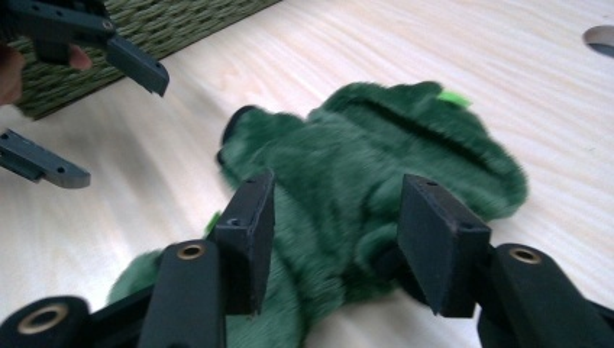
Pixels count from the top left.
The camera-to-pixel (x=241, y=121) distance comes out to 0.20 metres.
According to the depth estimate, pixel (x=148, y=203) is 0.23 metres from the camera.
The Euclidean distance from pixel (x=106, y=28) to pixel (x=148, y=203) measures 0.12 metres.
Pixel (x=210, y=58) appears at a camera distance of 0.32 metres.
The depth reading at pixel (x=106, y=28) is 0.20 metres.
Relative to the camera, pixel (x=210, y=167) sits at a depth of 0.24 metres.
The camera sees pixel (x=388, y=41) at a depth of 0.30 metres.
